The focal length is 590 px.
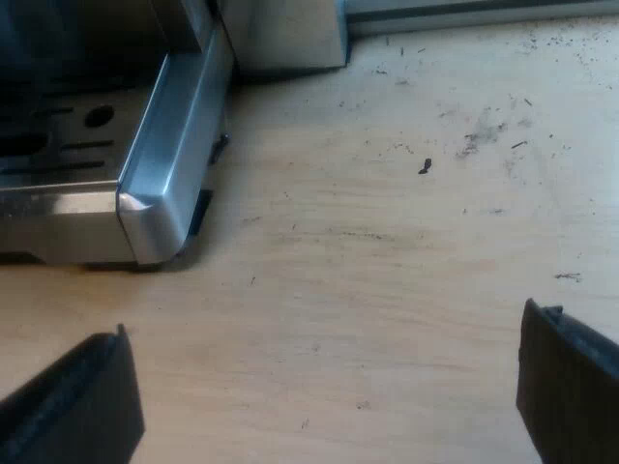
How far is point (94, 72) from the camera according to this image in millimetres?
378

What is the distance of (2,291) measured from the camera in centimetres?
36.5

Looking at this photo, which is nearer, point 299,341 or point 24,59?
point 299,341

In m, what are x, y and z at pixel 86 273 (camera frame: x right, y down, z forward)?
(-0.140, 0.019, 0.360)

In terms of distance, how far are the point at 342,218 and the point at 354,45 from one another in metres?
0.16

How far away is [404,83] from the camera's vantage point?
40.4 cm

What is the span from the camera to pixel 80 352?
0.304ft

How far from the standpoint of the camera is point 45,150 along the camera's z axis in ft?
1.12

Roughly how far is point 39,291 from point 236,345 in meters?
0.14

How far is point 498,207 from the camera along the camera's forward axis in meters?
0.33

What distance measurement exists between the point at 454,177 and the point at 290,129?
118mm

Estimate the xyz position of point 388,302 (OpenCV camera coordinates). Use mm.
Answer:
(37, 31, 307)

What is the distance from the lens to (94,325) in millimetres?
336

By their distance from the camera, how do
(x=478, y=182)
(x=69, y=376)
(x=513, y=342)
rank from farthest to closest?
(x=478, y=182), (x=513, y=342), (x=69, y=376)

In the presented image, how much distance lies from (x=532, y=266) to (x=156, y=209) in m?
0.20

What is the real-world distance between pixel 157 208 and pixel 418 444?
0.17 meters

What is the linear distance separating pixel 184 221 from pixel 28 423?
10.36 inches

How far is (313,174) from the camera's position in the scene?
37.1 centimetres

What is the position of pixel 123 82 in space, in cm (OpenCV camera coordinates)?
(-12.0, -9.8, 36.5)

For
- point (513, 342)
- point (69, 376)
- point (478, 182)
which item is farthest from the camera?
point (478, 182)

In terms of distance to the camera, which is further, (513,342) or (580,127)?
(580,127)

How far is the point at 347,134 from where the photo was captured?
1.265 feet

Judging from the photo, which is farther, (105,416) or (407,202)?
(407,202)
